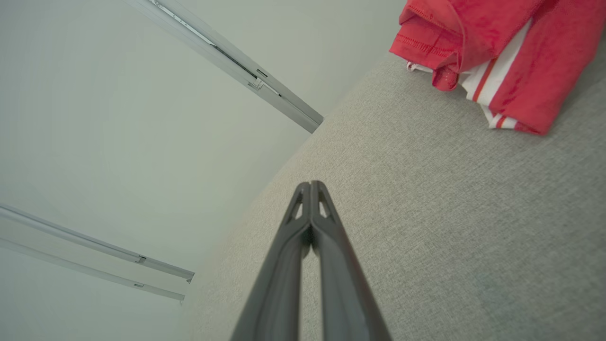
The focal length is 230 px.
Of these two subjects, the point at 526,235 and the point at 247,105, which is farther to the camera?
the point at 247,105

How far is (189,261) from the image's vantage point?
3.855 ft

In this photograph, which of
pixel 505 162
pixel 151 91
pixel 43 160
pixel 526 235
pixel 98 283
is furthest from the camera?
pixel 98 283

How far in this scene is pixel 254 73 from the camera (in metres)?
0.707

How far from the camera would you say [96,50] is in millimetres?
628

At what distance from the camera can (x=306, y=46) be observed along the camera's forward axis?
2.212 ft

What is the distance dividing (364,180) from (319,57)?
1.831ft

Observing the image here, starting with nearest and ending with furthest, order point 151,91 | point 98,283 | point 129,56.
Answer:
1. point 129,56
2. point 151,91
3. point 98,283

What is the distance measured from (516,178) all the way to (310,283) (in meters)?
0.199

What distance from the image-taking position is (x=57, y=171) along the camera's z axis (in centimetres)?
82.4

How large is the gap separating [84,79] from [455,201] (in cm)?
95.5

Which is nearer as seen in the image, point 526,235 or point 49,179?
point 526,235

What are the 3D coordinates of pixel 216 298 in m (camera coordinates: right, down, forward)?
(-0.157, 0.235, 0.421)

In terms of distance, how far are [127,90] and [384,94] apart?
30.12 inches

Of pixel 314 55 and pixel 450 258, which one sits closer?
pixel 450 258

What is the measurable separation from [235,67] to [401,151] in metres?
0.615

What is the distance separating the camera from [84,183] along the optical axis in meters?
0.867

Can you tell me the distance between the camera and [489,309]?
129 mm

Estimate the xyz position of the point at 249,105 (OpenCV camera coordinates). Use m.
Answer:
(-0.171, -0.207, 0.755)

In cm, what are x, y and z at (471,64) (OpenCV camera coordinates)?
(11.7, -7.3, 15.8)

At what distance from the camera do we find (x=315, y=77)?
726 mm

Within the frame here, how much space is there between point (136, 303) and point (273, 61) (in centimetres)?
113.4

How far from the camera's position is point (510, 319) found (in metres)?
0.121
